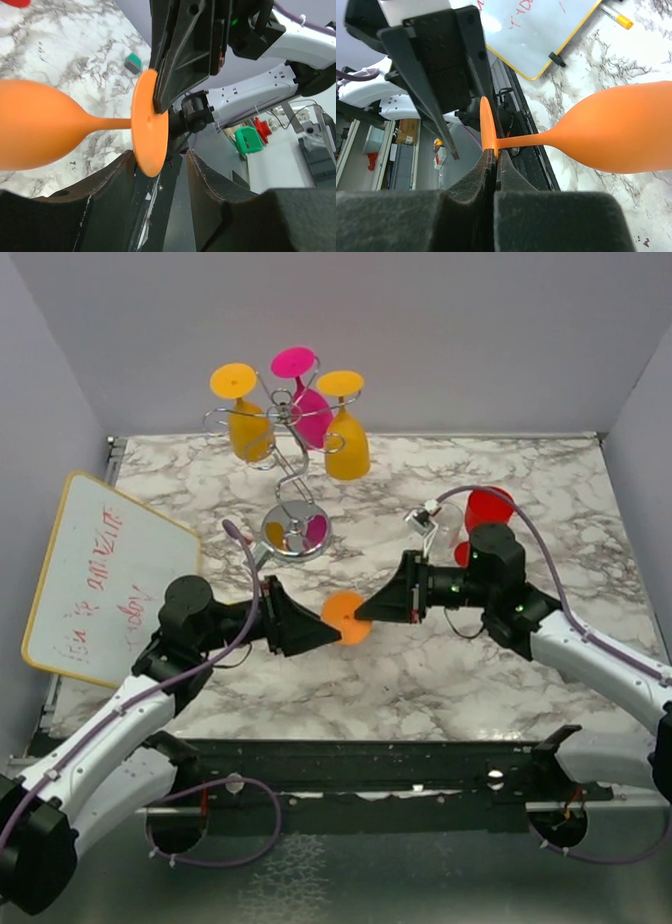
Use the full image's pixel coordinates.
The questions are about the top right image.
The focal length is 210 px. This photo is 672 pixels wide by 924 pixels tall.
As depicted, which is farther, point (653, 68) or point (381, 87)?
point (381, 87)

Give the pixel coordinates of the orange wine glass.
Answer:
(619, 131)

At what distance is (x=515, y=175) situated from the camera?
0.094 m

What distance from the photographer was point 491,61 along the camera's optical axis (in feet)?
2.453

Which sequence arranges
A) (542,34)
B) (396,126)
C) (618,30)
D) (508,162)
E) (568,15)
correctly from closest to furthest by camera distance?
(508,162) < (618,30) < (568,15) < (542,34) < (396,126)

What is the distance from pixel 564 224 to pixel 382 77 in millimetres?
400

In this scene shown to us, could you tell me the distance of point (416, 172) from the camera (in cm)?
222.5

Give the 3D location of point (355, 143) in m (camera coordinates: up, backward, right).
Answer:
(-0.176, -2.224, -1.640)

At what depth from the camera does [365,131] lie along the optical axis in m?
2.332

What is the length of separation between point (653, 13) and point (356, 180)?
8.240 ft

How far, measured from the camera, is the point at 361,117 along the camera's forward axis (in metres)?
0.475

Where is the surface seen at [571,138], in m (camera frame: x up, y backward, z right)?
(-0.009, -0.172, 0.055)

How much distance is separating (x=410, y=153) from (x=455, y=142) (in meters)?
1.697

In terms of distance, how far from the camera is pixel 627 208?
27.8 cm

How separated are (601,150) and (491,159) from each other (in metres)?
0.096

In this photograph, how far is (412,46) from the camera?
0.183 metres

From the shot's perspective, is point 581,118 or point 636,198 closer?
point 581,118

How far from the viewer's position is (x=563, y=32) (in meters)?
0.420
